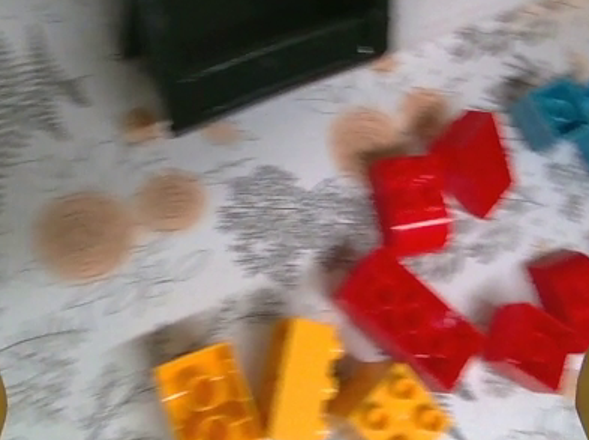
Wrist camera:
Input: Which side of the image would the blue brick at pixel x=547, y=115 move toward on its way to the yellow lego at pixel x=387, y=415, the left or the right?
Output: left
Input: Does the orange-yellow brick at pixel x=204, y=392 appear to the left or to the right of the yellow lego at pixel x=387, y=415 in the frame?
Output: left
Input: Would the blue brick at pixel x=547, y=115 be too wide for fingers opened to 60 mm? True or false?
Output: false
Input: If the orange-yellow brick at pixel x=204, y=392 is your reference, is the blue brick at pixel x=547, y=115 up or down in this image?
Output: up
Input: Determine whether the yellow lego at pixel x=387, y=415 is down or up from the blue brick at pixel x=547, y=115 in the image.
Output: down
